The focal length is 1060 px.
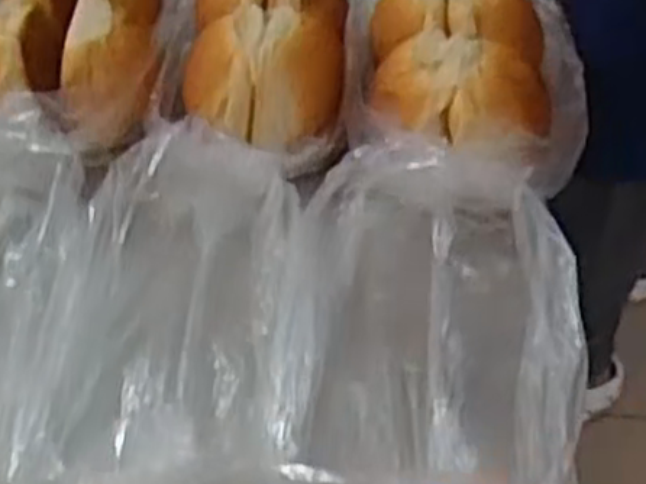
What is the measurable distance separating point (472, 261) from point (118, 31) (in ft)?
1.341

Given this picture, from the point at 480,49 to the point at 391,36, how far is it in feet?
0.359

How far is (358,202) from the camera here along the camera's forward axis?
893 millimetres

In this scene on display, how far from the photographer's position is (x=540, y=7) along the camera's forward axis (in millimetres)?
996

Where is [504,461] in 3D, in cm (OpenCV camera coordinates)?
(12.0, 14.4, 71.1)

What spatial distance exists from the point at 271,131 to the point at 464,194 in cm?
18.1

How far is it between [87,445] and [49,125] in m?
0.321

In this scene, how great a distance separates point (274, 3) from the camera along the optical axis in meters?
0.993

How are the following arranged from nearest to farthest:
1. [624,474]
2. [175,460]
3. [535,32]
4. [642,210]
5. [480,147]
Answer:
[175,460], [480,147], [535,32], [642,210], [624,474]

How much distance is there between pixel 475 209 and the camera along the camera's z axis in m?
0.870

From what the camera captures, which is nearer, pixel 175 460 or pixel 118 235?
pixel 175 460

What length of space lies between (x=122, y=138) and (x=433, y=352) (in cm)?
38.8

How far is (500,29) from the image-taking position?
0.927 meters

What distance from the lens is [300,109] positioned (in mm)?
917

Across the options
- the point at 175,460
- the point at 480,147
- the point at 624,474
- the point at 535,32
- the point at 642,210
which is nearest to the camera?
the point at 175,460

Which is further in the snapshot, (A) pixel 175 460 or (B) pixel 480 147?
(B) pixel 480 147

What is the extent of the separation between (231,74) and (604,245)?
22.44 inches

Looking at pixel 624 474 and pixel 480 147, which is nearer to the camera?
pixel 480 147

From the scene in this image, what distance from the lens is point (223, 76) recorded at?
960mm

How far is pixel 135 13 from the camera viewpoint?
102.4 cm

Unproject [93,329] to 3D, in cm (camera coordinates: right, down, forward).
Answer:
(-18.6, 7.1, 85.9)

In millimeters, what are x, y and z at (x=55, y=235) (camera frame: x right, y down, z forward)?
(-233, -6, 919)

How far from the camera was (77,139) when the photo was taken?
37.50 inches
